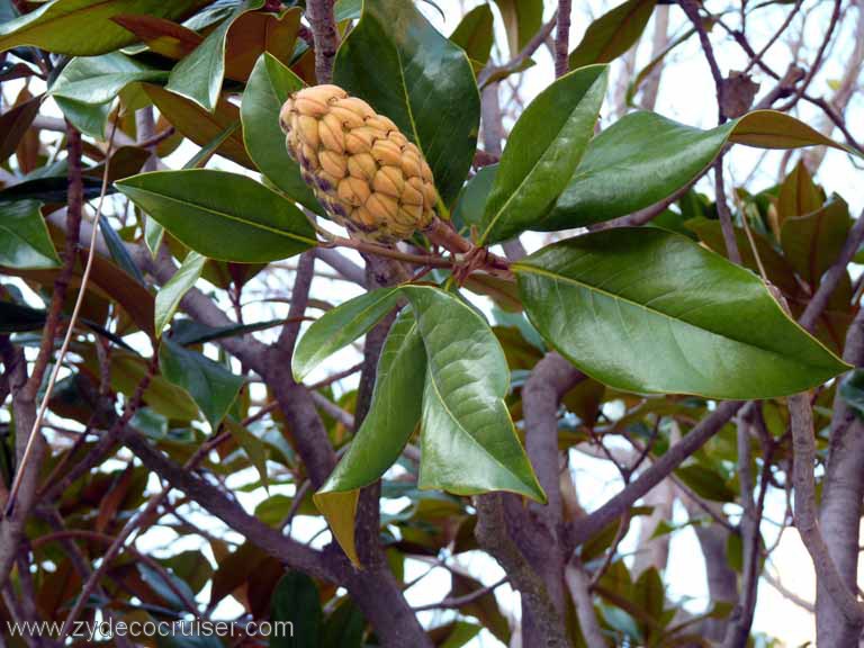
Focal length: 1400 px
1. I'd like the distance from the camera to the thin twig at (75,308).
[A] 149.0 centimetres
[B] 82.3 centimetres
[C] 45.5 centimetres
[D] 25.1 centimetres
[B] 82.3 centimetres
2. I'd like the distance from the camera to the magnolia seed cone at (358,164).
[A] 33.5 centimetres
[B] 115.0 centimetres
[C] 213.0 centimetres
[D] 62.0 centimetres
[D] 62.0 centimetres
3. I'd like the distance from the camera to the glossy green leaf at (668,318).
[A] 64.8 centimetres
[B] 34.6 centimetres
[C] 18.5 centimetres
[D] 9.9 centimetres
[A] 64.8 centimetres
